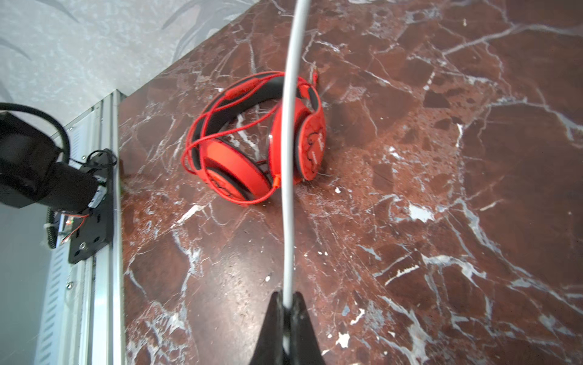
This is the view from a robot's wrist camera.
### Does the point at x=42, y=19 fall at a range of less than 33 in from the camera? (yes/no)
yes

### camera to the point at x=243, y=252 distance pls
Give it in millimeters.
232

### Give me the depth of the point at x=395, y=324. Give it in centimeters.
16.5

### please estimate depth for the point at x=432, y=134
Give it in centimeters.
21.9

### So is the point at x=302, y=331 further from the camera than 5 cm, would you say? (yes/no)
yes

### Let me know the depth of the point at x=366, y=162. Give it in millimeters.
229

